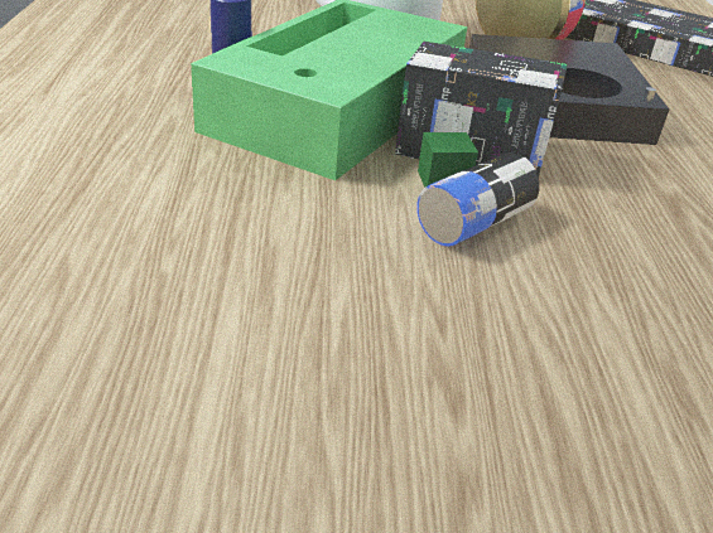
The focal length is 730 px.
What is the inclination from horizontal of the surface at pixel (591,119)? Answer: 90°.
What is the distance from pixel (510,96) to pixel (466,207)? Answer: 3.7 in.
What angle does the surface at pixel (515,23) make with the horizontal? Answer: 90°.
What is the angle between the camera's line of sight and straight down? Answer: 55°.
